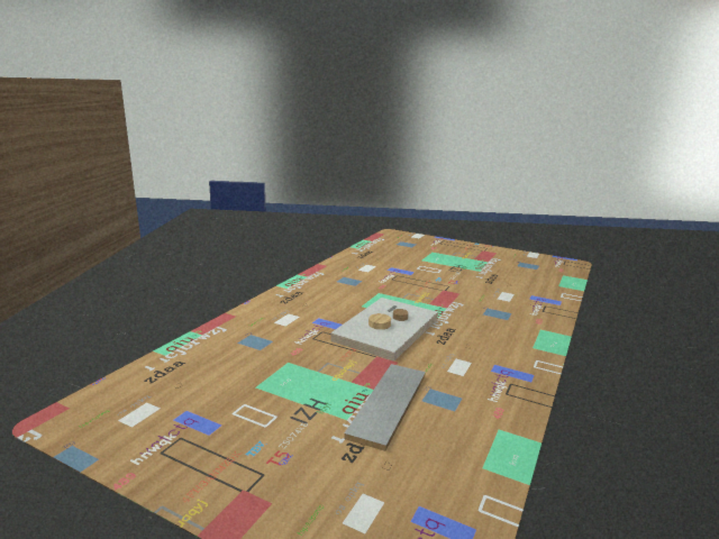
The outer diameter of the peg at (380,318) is 2.3 cm.
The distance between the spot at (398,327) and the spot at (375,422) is 15.0 cm.
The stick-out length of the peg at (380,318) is 0.7 cm.
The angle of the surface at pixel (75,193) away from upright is 0 degrees.
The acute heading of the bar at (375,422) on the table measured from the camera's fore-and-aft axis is 21 degrees.
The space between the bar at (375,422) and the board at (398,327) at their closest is 1.4 cm.
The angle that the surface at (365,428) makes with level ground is 0 degrees.
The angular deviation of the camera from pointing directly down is 70 degrees.
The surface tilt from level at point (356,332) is 1 degree.
